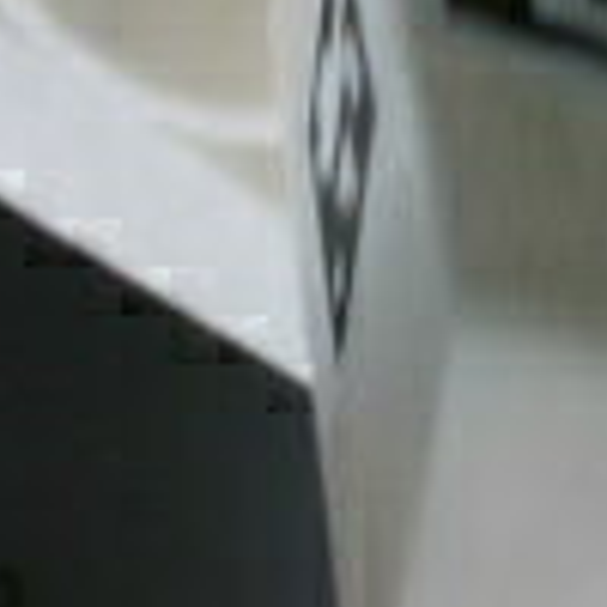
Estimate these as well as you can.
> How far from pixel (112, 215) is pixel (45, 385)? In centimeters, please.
7 cm.
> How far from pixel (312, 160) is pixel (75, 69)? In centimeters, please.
6 cm.
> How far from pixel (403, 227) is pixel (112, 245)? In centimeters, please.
10 cm.
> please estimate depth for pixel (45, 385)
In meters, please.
0.22 m.
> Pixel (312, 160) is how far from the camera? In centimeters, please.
11 cm.
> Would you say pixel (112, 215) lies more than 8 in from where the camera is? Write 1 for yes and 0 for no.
0
